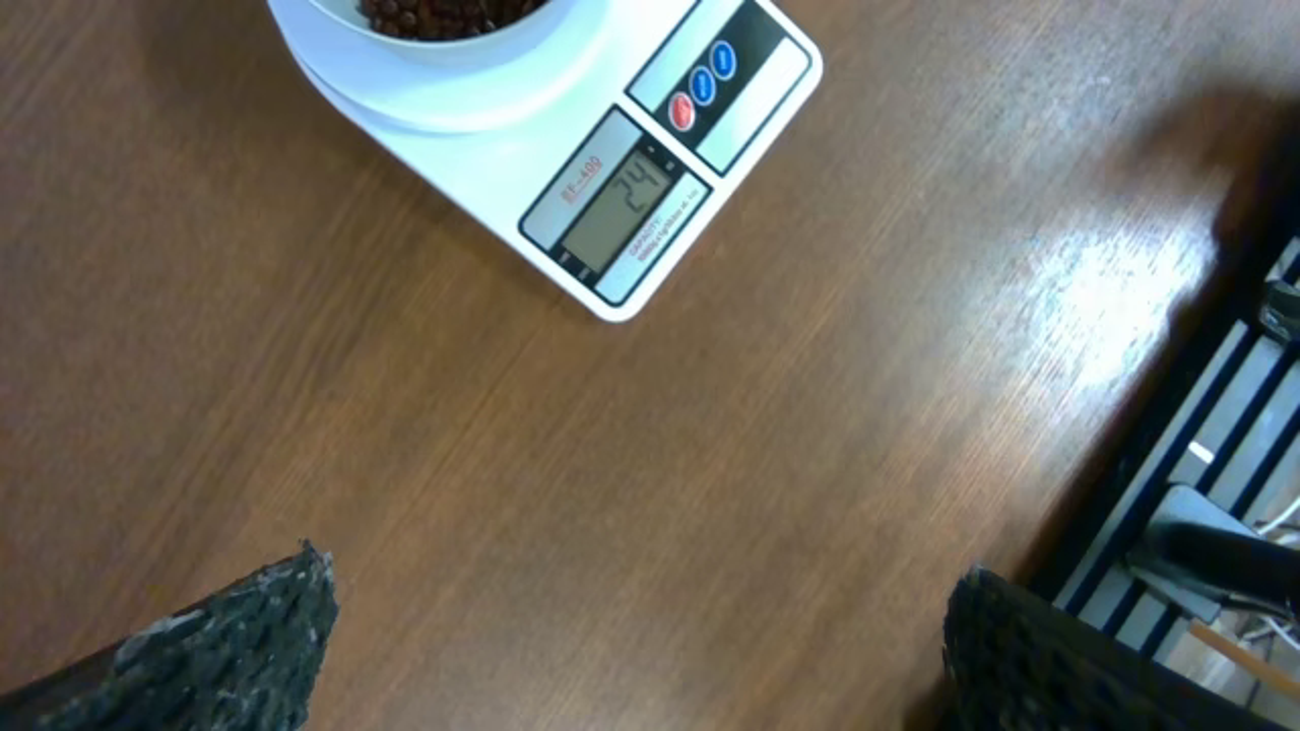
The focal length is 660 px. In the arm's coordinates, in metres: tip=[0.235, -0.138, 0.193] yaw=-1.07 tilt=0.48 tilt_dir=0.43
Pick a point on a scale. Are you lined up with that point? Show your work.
Scale: pixel (590, 122)
Where the gripper would land: (632, 451)
Gap right in the picture ≈ -0.020 m
Gap up in the picture ≈ 0.141 m
Picture right, in the arm's axes = (cos(yaw), sin(yaw)) = (cos(-1.07), sin(-1.07)) = (0.480, -0.877)
Picture up, in the arm's axes = (-sin(yaw), cos(yaw)) = (0.877, 0.480)
Move = gap right * picture right + gap up * picture up = -0.020 * (0.480, -0.877) + 0.141 * (0.877, 0.480) = (0.114, 0.085) m
Target = tip + move = (0.235, -0.138) + (0.114, 0.085) = (0.349, -0.053) m
Length of the move = sqrt(0.114^2 + 0.085^2) = 0.142 m
Lined up (within 0.02 m)? 0.142 >= 0.02, so no
